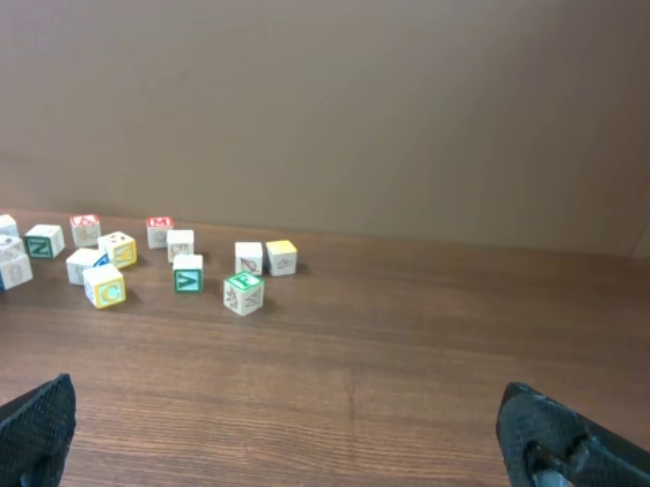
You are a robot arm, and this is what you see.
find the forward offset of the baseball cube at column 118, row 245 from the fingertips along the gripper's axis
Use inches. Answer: Roughly 14.7 inches
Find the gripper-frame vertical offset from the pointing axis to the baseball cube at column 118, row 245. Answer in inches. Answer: Down by 5.4 inches
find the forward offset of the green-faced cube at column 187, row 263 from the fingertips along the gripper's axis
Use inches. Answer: Roughly 13.6 inches
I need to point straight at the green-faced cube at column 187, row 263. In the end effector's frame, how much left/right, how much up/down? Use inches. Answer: Left by 4.3 inches / down by 5.7 inches
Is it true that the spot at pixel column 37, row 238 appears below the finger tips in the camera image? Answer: No
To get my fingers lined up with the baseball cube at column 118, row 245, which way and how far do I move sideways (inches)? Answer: Left by 7.5 inches
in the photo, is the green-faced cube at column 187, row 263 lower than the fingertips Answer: No
